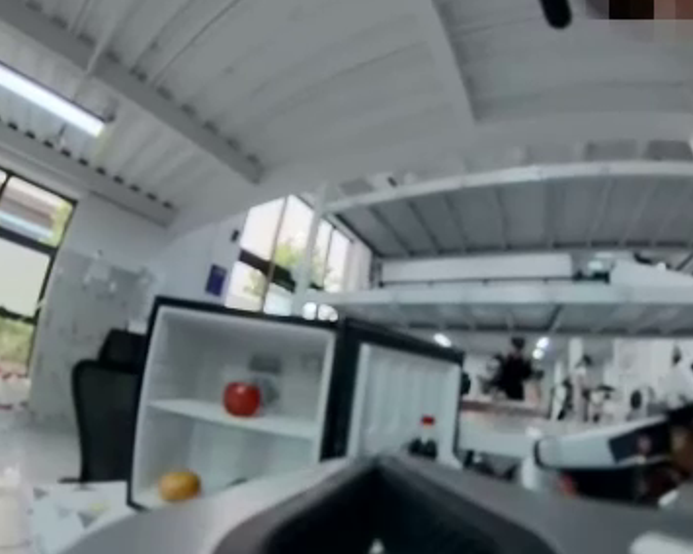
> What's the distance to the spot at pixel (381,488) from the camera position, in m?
0.093 m, roughly.
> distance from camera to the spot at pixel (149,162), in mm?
Maybe 2805 mm.
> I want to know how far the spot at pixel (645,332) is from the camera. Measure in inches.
35.0 in or so.
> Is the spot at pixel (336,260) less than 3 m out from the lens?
No.
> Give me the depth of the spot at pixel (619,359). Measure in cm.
Estimated at 363.7 cm.
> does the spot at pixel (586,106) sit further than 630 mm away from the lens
Yes.
